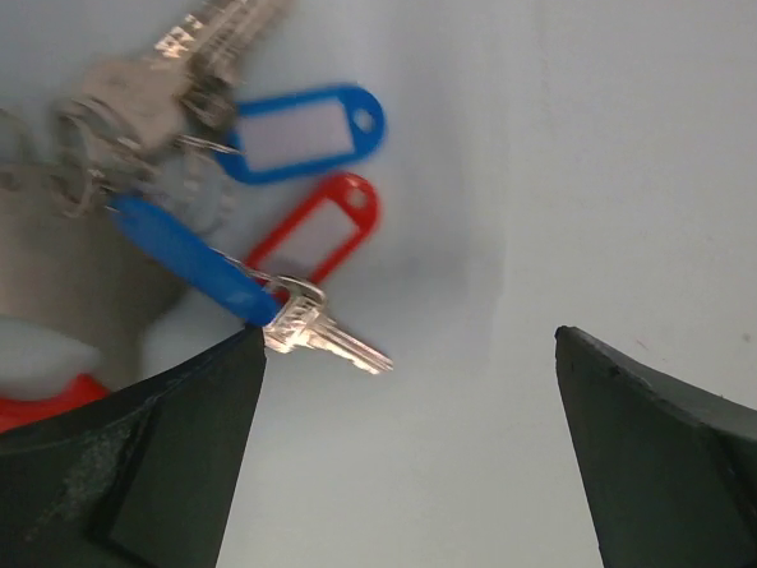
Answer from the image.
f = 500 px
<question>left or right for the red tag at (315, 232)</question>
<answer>Left, judging by the image.</answer>
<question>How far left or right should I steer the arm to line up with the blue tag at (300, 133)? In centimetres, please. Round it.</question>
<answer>For the blue tag at (300, 133): 3 centimetres to the left.</answer>
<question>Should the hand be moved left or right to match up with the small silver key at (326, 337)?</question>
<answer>Left!</answer>
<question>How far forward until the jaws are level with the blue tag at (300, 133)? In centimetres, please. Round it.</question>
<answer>Around 4 centimetres forward.</answer>
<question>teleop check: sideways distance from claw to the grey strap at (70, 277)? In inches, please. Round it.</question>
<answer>Approximately 3 inches to the left.</answer>
